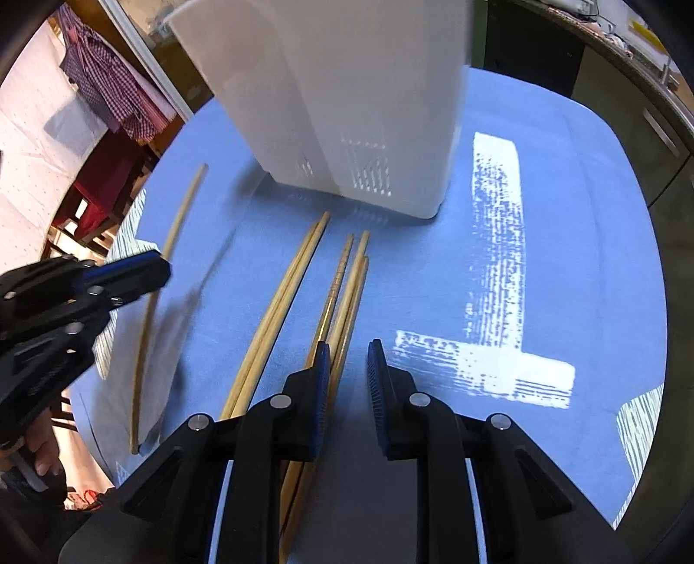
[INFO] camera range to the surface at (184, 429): 6.1 cm
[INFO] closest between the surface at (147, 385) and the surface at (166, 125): The surface at (147, 385)
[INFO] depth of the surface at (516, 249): 14.4 cm
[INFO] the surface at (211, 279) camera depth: 18.2 cm
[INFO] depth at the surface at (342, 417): 13.4 cm
